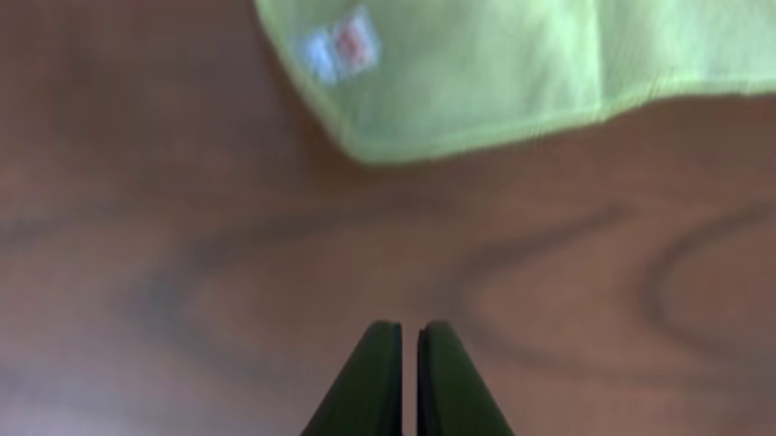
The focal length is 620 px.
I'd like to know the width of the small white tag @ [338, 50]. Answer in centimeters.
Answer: 2.3
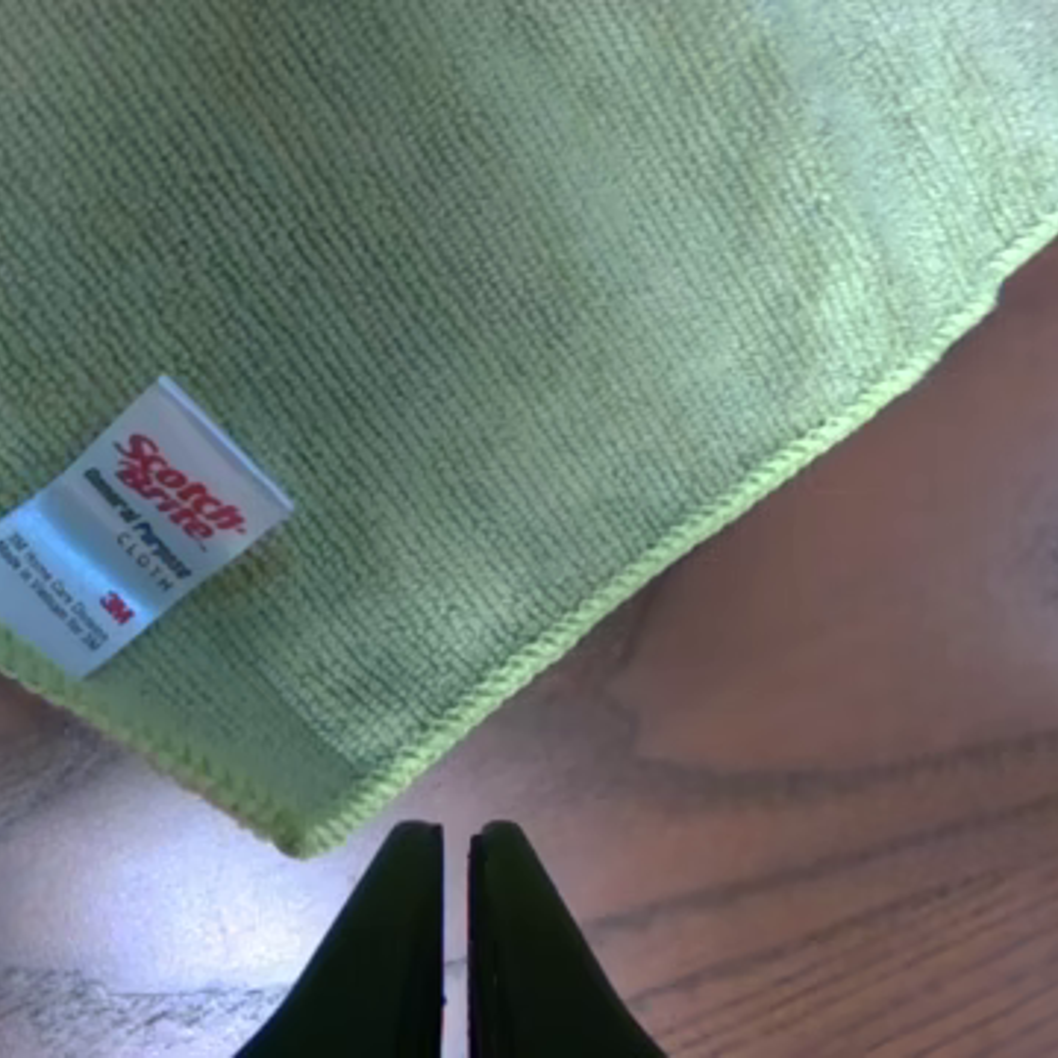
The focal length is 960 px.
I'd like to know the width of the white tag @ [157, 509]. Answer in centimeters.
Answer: 1.9
